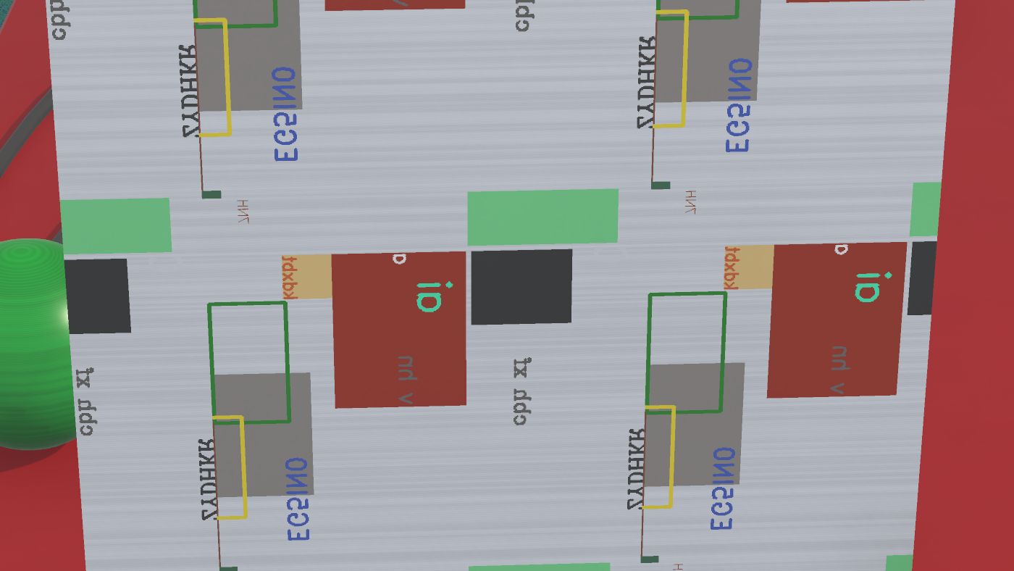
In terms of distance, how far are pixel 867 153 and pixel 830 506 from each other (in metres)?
0.10

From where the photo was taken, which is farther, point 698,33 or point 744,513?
point 744,513

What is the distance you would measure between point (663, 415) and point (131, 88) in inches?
5.89

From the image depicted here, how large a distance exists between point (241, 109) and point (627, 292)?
0.10 meters

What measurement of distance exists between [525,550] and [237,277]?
4.01 inches

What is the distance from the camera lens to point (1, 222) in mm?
1173

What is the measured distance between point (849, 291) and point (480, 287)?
8.6cm

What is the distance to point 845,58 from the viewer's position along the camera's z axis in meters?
0.73

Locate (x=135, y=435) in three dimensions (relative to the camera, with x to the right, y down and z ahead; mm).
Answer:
(-87, 35, 768)

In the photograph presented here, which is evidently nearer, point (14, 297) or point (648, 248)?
point (648, 248)

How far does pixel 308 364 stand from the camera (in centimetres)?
76.1

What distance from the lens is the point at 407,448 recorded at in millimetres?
773

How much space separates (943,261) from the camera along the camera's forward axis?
1149mm

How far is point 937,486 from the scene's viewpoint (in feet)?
3.35

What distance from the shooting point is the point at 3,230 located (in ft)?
3.83

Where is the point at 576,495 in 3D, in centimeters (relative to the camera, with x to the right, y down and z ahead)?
(1.7, 5.0, 78.2)

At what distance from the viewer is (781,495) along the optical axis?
2.576 ft

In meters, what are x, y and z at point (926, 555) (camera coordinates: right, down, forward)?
(0.127, 0.082, 0.986)

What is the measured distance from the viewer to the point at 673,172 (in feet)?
2.43

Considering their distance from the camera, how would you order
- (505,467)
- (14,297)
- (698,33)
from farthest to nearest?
(14,297)
(505,467)
(698,33)

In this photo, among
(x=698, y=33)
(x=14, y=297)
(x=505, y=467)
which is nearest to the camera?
(x=698, y=33)

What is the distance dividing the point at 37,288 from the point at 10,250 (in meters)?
0.02
